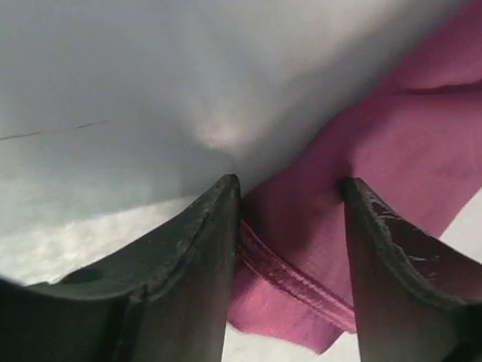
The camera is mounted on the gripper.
TCP advance needed to reach the cloth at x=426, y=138 = 23 millimetres
gripper lateral delta to the cloth = right 49 millimetres
